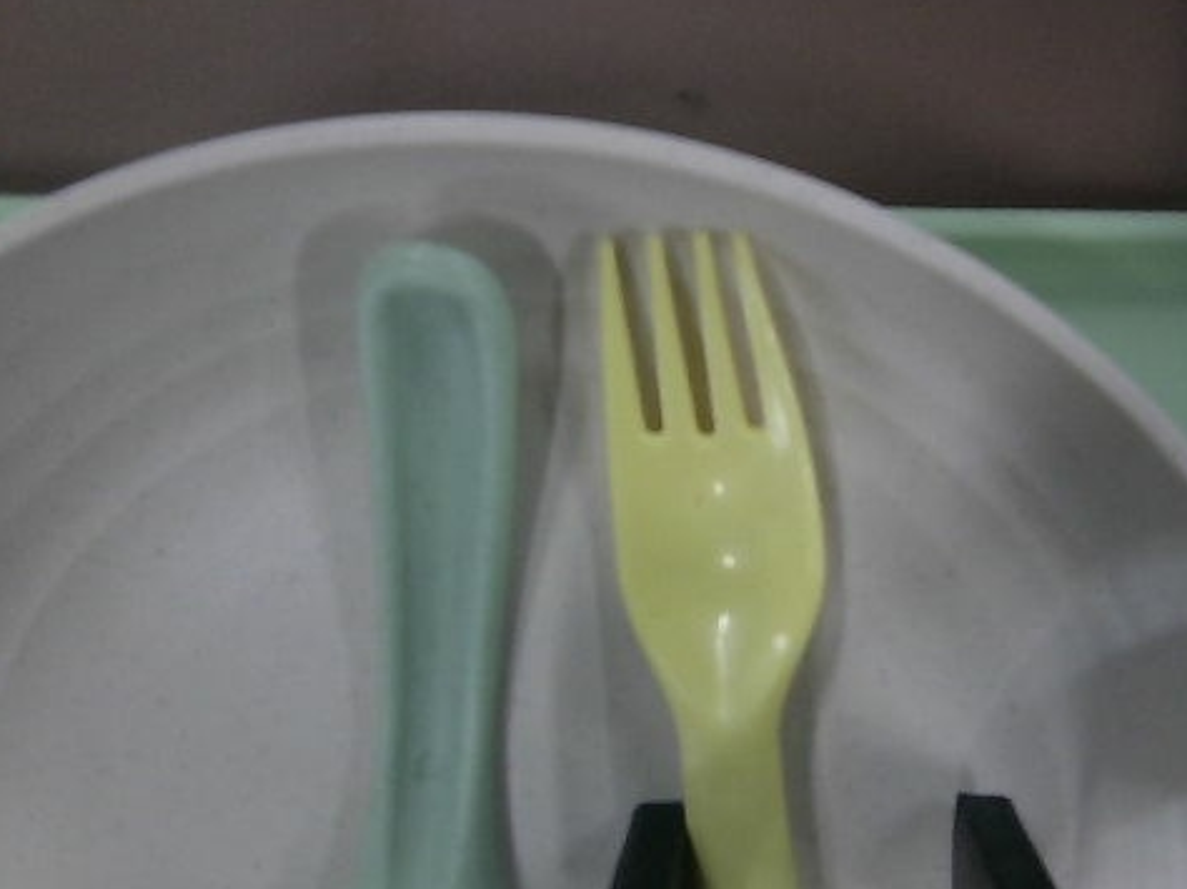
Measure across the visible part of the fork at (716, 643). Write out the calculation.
Real span ≈ 2.0 cm
Opposite edges: (646, 651), (810, 634)
Apparent span = √((810 − 646)² + (651 − 634)²) = 165 px
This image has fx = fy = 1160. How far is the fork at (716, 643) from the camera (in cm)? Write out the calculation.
Distance = focal length × real span / apparent span = 1160 × 2.0 / 165 = 14.1 cm
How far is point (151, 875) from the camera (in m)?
0.153
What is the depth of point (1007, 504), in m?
0.143
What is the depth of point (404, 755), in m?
0.146
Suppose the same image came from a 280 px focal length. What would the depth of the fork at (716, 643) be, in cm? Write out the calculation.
Distance = focal length × real span / apparent span = 280 × 2.0 / 165 = 3.4 cm
